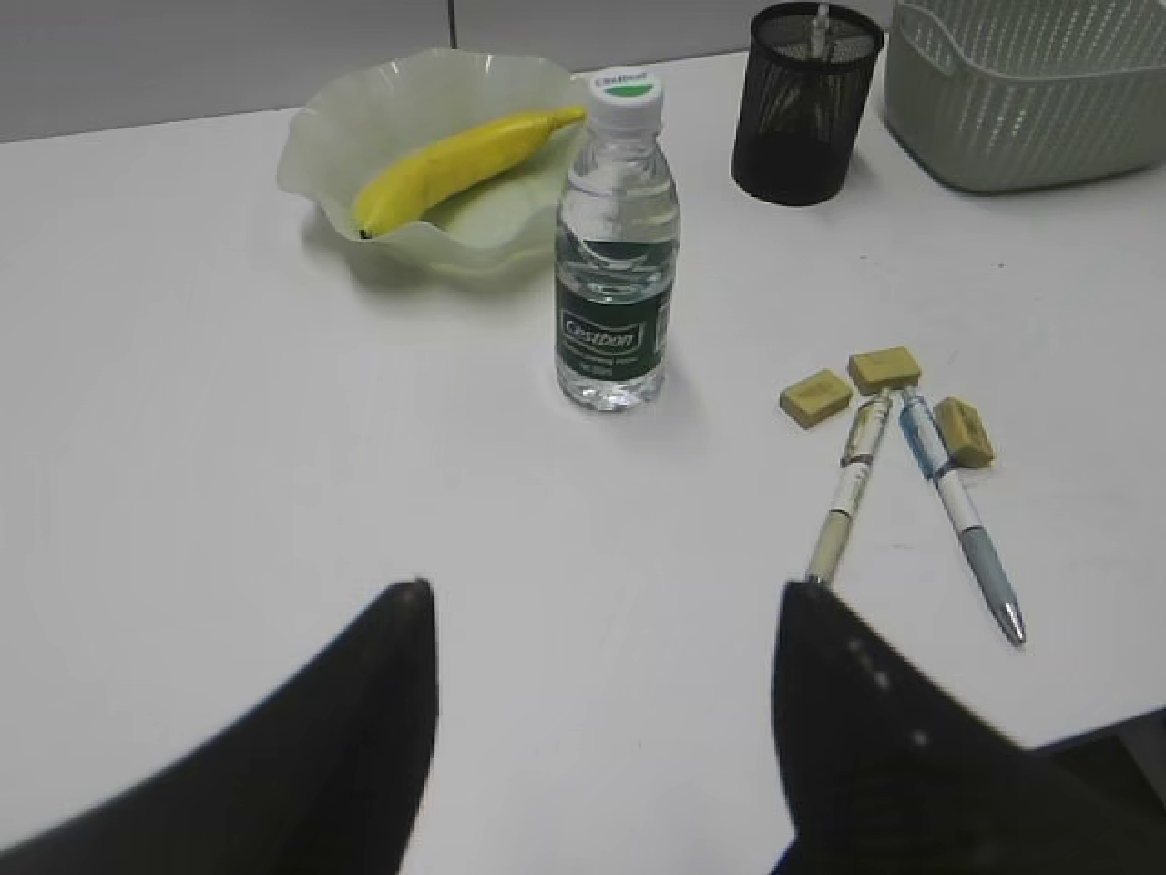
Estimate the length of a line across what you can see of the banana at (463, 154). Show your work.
Actual span ≈ 3.2 cm
Opposite edges: (453, 135), (477, 182)
Apparent span = √((477 − 453)² + (182 − 135)²) = 53 px
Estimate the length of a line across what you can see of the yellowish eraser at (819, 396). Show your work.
Actual span ≈ 3.6 cm
Opposite edges: (788, 413), (846, 383)
Apparent span = √((846 − 788)² + (413 − 383)²) = 65 px
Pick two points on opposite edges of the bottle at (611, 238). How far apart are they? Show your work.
Actual span ≈ 5.4 cm
Opposite edges: (558, 234), (676, 244)
Apparent span = √((676 − 558)² + (244 − 234)²) = 118 px
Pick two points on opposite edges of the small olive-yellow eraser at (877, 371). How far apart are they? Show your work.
Actual span ≈ 3.6 cm
Opposite edges: (851, 377), (917, 363)
Apparent span = √((917 − 851)² + (377 − 363)²) = 67 px
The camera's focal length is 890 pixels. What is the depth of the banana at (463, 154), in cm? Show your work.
Distance from the camera = focal length × actual span ÷ apparent span = 890 × 3.2 ÷ 53 = 53.7 cm
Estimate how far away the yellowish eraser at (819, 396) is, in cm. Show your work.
Distance from the camera = focal length × actual span ÷ apparent span = 890 × 3.6 ÷ 65 = 49.3 cm
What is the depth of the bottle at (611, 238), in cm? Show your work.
Distance from the camera = focal length × actual span ÷ apparent span = 890 × 5.4 ÷ 118 = 40.7 cm
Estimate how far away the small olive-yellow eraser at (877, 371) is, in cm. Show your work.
Distance from the camera = focal length × actual span ÷ apparent span = 890 × 3.6 ÷ 67 = 47.8 cm
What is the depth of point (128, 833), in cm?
6.5
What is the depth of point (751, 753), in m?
0.351
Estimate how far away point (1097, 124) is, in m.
0.556
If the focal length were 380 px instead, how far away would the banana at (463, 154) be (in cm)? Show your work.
Distance from the camera = focal length × actual span ÷ apparent span = 380 × 3.2 ÷ 53 = 22.9 cm
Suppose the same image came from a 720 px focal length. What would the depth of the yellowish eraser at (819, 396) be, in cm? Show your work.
Distance from the camera = focal length × actual span ÷ apparent span = 720 × 3.6 ÷ 65 = 39.9 cm
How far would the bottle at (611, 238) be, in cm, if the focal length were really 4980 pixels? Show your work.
Distance from the camera = focal length × actual span ÷ apparent span = 4980 × 5.4 ÷ 118 = 227.9 cm
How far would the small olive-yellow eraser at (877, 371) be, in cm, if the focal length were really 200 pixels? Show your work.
Distance from the camera = focal length × actual span ÷ apparent span = 200 × 3.6 ÷ 67 = 10.7 cm
